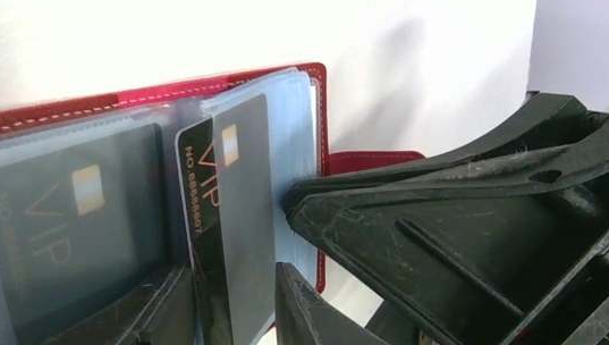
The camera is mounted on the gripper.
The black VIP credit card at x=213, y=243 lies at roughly 14.5 cm from the camera.
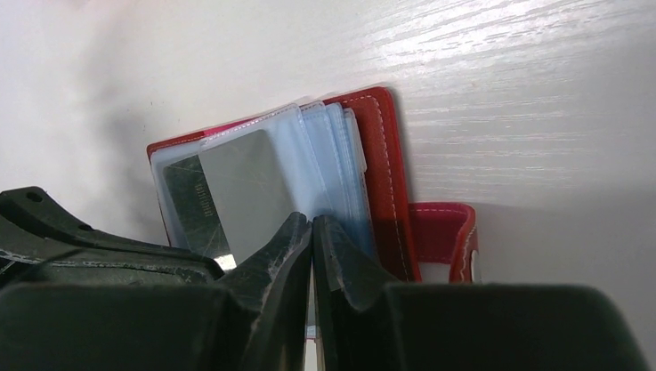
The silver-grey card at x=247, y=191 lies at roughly 16.3 cm from the camera.
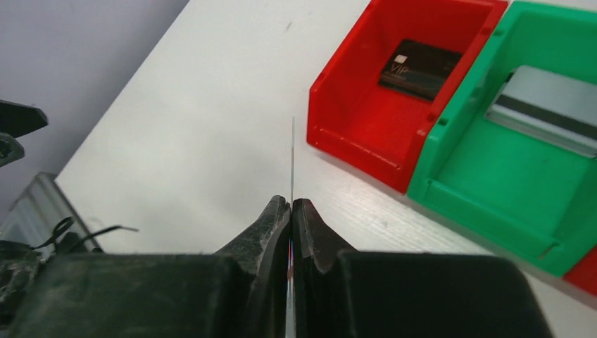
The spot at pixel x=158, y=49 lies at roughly 57.5 cm from the camera.
